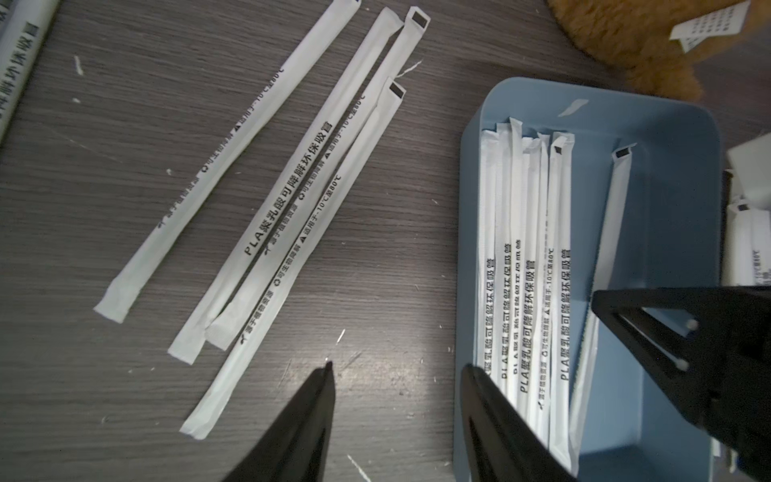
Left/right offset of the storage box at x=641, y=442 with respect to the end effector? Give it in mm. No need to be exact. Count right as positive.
+200

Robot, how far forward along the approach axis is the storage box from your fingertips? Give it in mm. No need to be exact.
59

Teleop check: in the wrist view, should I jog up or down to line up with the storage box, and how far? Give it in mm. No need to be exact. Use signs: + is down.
+150

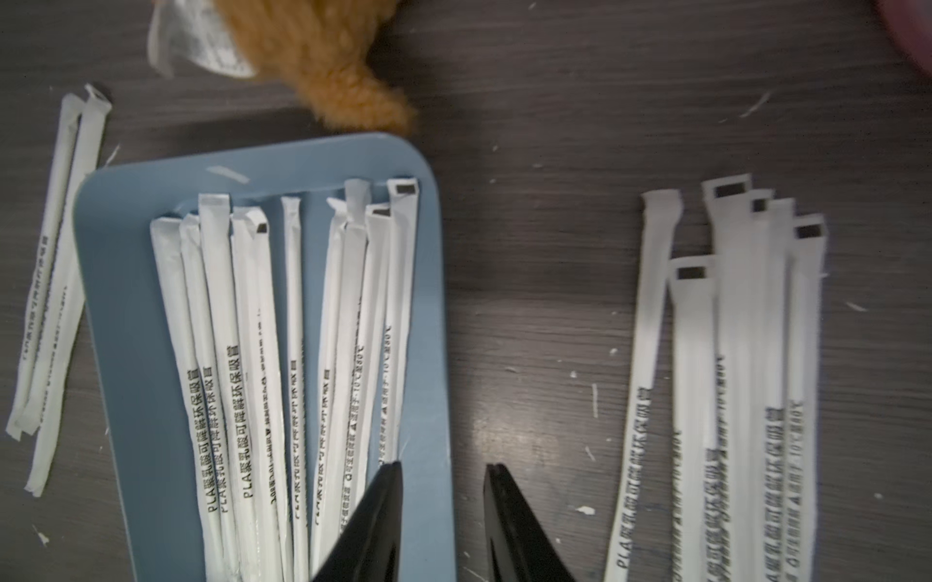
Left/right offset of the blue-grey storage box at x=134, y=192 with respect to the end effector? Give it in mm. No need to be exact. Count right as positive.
-161

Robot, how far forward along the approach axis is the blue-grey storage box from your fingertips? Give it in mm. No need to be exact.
102

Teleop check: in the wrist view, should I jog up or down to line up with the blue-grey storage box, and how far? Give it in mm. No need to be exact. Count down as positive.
-57

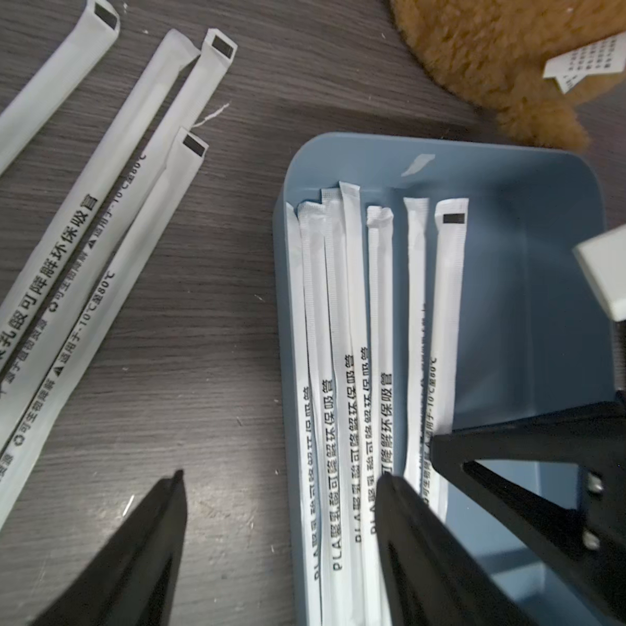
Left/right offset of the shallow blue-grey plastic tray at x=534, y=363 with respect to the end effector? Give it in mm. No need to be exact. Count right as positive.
+161

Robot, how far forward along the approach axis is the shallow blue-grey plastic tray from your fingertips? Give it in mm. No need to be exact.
114

